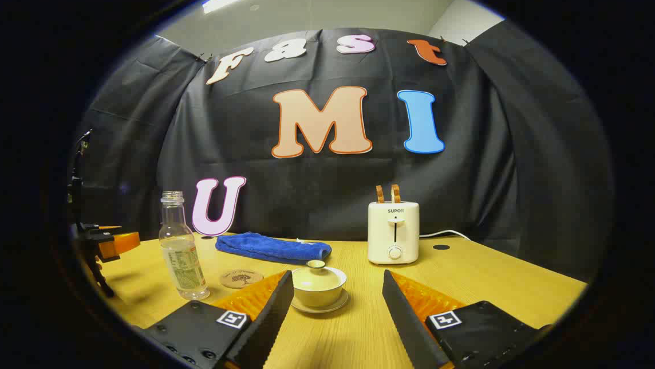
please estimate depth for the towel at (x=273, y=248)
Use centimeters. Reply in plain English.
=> 48.3 cm.
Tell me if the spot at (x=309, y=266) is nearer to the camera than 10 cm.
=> no
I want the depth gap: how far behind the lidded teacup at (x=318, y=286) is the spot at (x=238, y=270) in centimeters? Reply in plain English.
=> 14.2 cm behind.
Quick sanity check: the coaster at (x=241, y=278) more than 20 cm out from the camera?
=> yes
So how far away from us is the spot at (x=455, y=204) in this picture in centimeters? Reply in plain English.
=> It's roughly 60.8 cm from the lens.
